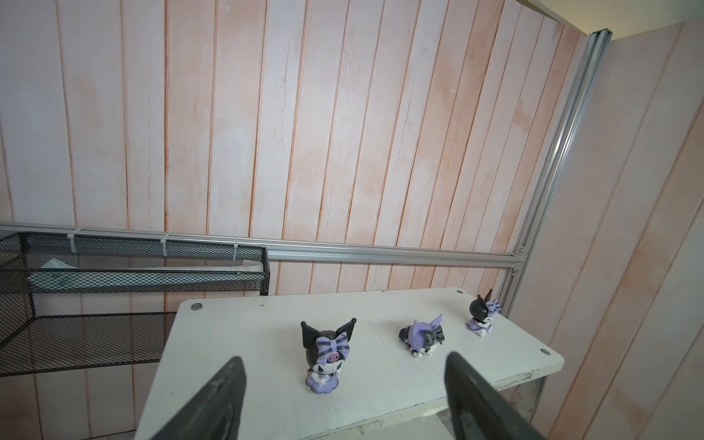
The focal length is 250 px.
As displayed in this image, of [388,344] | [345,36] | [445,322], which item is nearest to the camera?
[388,344]

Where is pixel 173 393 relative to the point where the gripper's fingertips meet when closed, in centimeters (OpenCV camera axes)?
(-13.9, 7.7, 10.3)

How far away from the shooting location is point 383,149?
0.541 m

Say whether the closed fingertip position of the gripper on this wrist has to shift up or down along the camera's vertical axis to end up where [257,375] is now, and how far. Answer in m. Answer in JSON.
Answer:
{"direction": "down", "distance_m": 0.081}

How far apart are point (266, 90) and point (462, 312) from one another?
0.494 metres

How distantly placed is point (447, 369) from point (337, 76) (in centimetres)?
49.8

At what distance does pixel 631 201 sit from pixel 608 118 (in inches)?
7.81

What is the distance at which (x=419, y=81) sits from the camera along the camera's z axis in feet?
1.734

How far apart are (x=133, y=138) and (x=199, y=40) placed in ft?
0.588

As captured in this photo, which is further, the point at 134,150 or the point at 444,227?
the point at 444,227

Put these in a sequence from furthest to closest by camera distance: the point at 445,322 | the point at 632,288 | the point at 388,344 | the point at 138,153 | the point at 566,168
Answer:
the point at 566,168 → the point at 632,288 → the point at 138,153 → the point at 445,322 → the point at 388,344

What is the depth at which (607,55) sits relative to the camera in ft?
2.004

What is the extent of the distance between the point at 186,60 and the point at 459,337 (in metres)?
0.569

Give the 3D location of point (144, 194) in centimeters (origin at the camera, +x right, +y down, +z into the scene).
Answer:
(-33.9, -4.9, 41.5)

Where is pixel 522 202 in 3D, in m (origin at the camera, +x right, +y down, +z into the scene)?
(0.518, -0.060, 0.720)

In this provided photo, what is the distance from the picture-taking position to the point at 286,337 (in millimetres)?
280

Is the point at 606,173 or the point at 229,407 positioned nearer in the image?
the point at 229,407

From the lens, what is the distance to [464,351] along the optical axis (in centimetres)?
31.8

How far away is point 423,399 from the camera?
0.237 m

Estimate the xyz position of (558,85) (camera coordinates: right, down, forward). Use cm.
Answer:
(56.6, -34.7, 65.5)

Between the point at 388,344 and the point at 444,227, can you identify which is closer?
the point at 388,344

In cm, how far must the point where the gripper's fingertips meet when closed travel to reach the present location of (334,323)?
23.6

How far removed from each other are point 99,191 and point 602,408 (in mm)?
1091

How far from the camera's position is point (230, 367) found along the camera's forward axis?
8.5 cm

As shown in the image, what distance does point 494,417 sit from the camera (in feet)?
0.210

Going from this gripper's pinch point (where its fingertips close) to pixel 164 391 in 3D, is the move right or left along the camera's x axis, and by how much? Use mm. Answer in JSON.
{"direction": "left", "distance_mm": 146}

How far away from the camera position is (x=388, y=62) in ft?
1.631
